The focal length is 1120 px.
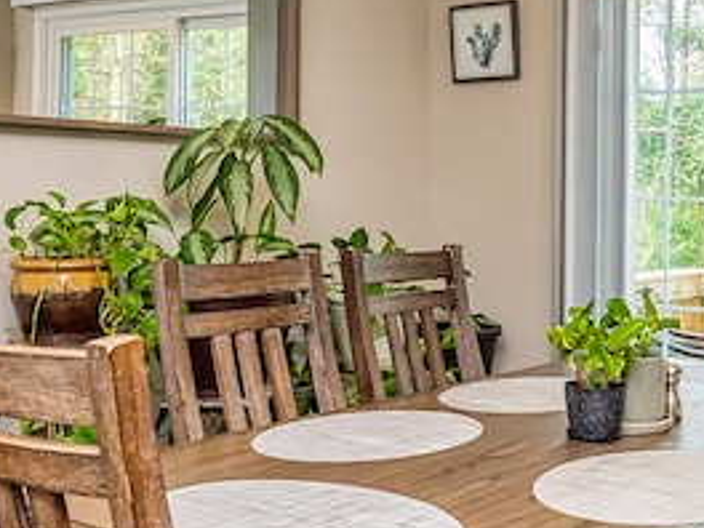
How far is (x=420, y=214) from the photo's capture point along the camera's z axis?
4313 mm

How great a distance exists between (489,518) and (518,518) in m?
0.04

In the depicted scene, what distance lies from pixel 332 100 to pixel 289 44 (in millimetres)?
308

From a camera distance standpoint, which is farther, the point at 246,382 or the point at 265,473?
the point at 246,382

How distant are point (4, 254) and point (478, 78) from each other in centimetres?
193

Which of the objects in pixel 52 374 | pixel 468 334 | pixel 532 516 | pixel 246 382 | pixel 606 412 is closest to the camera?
pixel 52 374

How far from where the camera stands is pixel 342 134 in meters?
3.97

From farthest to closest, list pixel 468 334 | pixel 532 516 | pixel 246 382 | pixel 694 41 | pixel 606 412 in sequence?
pixel 694 41, pixel 468 334, pixel 246 382, pixel 606 412, pixel 532 516

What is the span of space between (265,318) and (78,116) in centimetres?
107

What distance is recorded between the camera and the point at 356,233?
3.72 metres

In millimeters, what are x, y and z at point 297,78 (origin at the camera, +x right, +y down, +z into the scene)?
(-178, -613, 3725)

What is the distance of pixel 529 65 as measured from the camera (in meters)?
4.04

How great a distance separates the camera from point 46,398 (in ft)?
3.49

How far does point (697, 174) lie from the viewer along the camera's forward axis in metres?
3.75

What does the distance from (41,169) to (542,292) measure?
183cm

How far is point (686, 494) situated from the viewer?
1.63 m

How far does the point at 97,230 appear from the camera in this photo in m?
2.97

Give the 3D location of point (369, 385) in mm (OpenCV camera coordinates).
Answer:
(42, 279, 2606)

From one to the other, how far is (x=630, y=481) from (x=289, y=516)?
0.54m

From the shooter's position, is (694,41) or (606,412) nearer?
(606,412)

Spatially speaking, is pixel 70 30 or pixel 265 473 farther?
pixel 70 30

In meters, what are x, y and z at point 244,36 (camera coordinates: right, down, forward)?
(-0.34, -0.72, 3.56)

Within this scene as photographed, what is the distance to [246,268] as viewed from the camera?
7.70ft
